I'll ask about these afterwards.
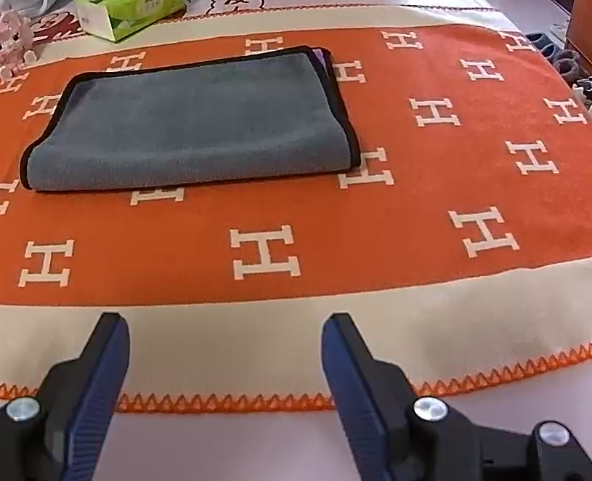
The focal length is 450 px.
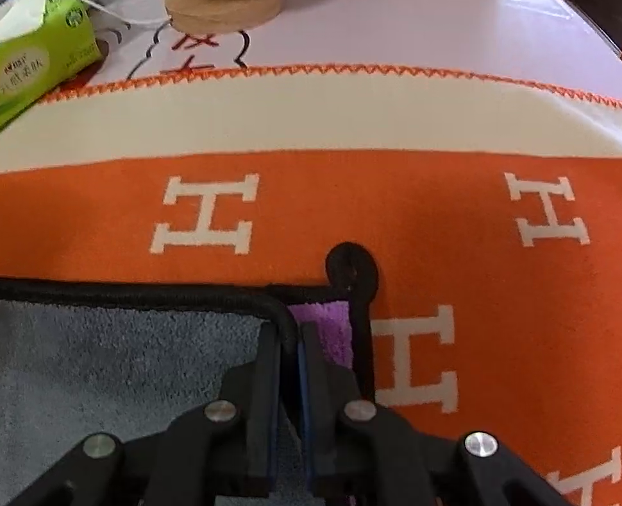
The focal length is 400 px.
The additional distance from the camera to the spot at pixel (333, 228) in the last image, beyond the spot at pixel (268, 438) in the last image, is 10 cm.
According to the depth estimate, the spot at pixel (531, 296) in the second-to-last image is 30 cm from the camera.
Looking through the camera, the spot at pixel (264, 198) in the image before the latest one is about 36 cm away.
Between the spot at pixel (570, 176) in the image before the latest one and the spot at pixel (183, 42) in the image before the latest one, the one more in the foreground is the spot at pixel (570, 176) in the image before the latest one.
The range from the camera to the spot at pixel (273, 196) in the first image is 36 cm.
